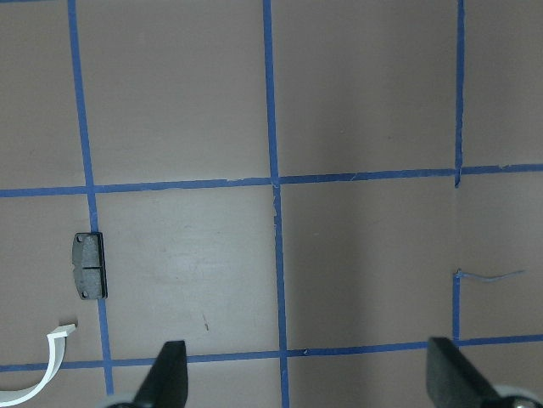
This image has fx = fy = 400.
[request] Does the camera see point 517,332 from a shorter distance than point 283,76?
Options: Yes | No
[reply] No
[request] Can you tell how far point 183,13 is from the camera?
Options: 470mm | 4685mm | 2177mm | 1012mm
[reply] 470mm
[request] How far back from the lens is point 435,316?
Options: 2013mm | 560mm | 296mm | 1062mm
[reply] 560mm
[request] What is the distance between point 435,316 and point 183,13, measured point to point?
Options: 325mm | 518mm | 128mm | 204mm
[reply] 518mm
[request] Find the distance between point 421,347 and the camera.
Options: 263mm | 562mm
[reply] 562mm
[request] Compute the depth of point 485,138 in camera coordinates.
Options: 814mm | 515mm
[reply] 515mm
[request] How far is it from point 421,347 over to point 525,256?
Options: 414mm | 193mm
[reply] 193mm
